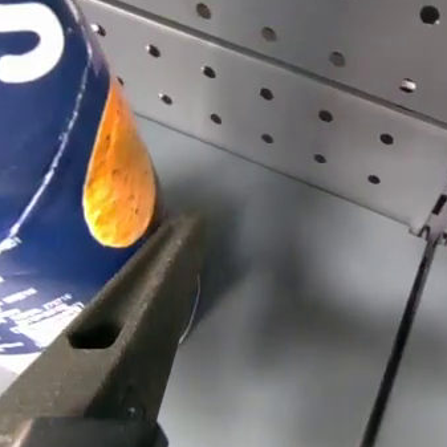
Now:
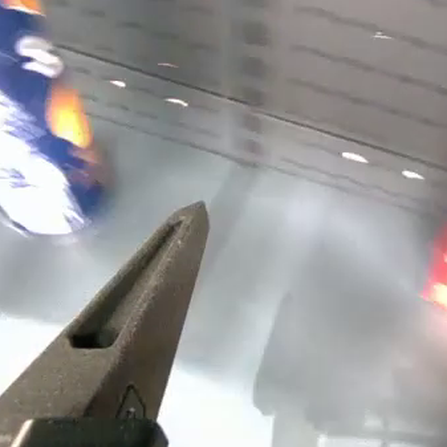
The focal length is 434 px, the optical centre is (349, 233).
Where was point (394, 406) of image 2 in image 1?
out of view
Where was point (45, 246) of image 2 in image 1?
hidden
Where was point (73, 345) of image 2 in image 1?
on the gripper
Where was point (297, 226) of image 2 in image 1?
out of view
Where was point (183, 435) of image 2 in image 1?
out of view
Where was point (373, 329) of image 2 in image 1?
out of view
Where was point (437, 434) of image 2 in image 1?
out of view
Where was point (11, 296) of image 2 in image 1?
out of view
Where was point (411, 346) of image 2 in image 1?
out of view
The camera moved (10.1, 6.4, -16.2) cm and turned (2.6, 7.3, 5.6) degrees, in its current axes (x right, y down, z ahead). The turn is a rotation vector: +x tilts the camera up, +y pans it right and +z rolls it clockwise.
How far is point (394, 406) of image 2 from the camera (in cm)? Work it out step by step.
Match in image 1: out of view, so can't triangulate
Depth ≈ 26.2 cm
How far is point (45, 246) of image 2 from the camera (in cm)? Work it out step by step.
Match in image 1: hidden, so can't triangulate
Depth ≈ 28.9 cm
